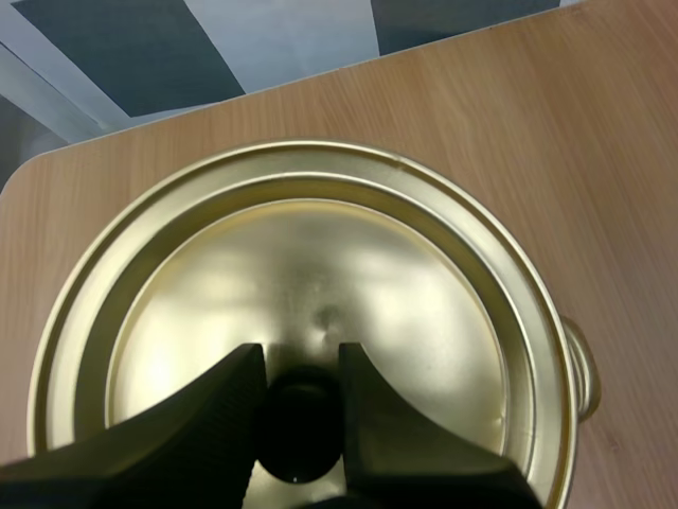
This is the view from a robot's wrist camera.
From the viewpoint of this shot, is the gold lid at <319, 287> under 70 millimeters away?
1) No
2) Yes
1)

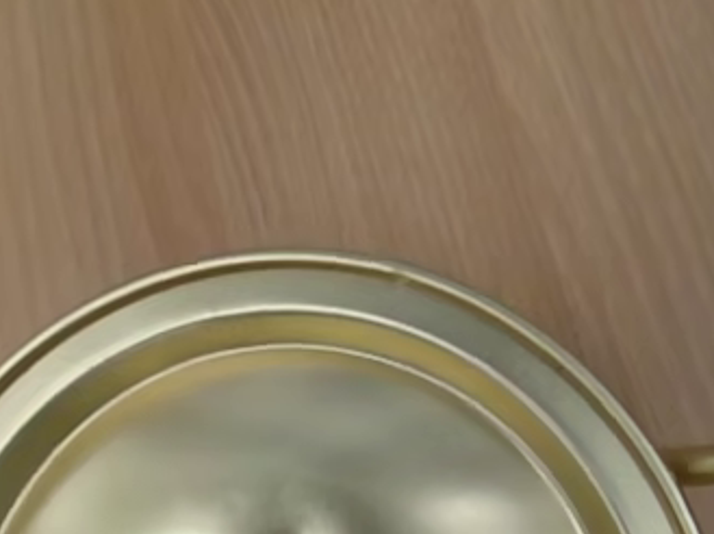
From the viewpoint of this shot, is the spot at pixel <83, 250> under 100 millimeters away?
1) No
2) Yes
1)

